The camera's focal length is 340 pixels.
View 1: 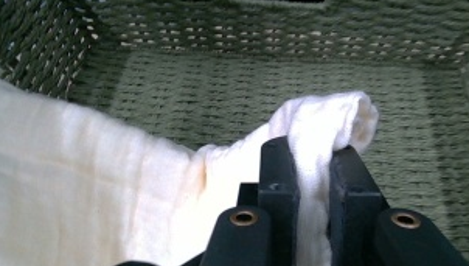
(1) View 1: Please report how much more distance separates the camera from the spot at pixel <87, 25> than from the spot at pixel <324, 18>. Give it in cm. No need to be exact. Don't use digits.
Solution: five centimetres
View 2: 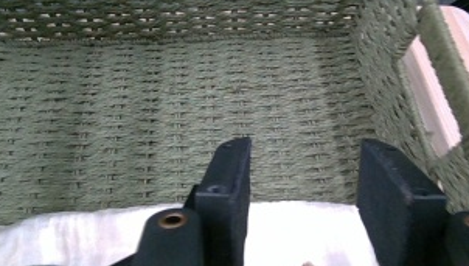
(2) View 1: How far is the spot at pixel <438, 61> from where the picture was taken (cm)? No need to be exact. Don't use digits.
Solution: thirty-one centimetres
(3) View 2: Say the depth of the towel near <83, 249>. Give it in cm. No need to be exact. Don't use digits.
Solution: twenty-one centimetres
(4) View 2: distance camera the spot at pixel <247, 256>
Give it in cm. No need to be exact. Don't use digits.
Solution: twenty centimetres
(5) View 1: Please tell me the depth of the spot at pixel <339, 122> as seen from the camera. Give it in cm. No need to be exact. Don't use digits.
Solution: nine centimetres
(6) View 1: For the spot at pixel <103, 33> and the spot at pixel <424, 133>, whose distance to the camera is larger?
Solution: the spot at pixel <103, 33>
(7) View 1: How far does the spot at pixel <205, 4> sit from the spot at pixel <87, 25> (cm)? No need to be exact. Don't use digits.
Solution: twelve centimetres
